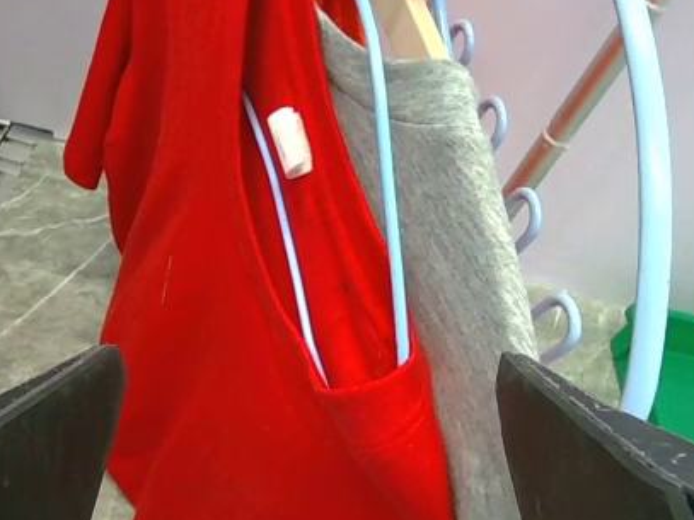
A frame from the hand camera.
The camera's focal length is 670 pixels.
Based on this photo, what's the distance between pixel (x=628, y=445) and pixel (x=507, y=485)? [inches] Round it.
roughly 4 in
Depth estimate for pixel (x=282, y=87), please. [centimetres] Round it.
roughly 27 cm
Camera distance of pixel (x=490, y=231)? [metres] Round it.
roughly 0.19 m
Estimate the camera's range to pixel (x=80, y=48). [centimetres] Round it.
roughly 65 cm
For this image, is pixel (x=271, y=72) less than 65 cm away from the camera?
yes
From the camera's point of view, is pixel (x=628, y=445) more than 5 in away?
no
